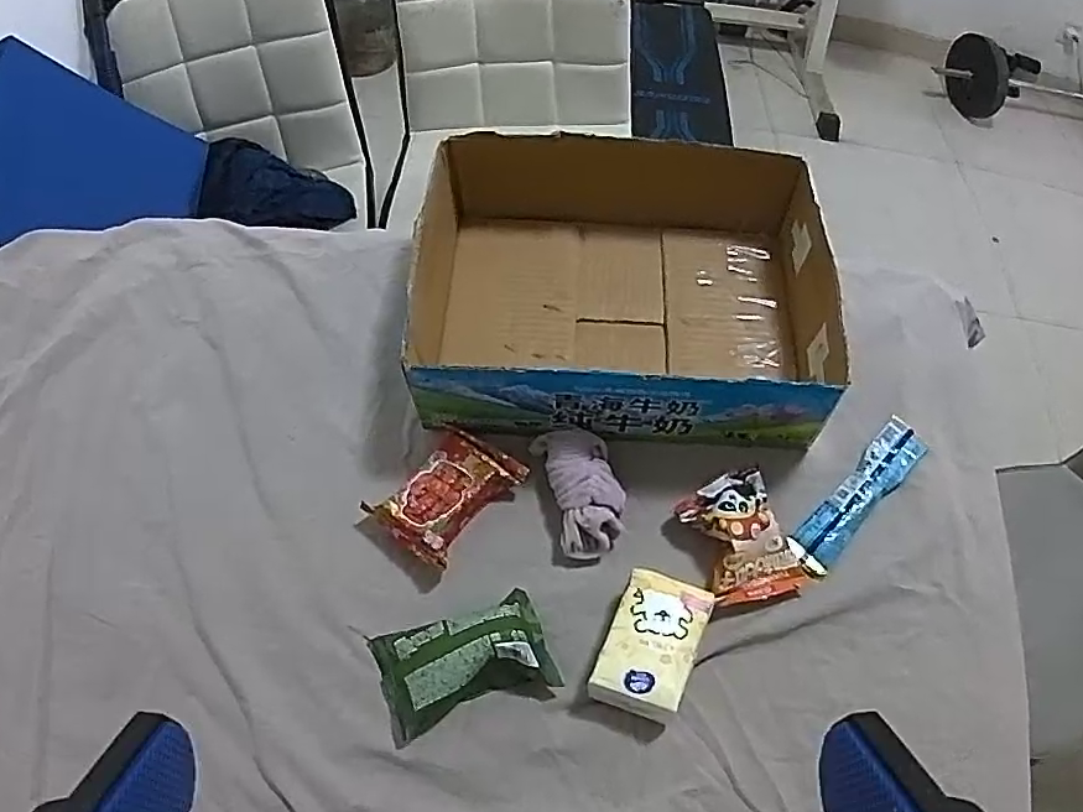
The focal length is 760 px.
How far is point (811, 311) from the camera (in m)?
0.589
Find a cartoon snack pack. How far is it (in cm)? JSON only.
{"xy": [740, 539], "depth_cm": 53.5}
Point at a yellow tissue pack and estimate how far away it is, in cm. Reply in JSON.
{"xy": [650, 656], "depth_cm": 48.9}
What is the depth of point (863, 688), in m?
0.508
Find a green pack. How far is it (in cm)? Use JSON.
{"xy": [463, 662], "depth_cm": 51.4}
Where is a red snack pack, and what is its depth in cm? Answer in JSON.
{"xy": [446, 495], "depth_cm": 56.9}
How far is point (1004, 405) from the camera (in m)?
1.396
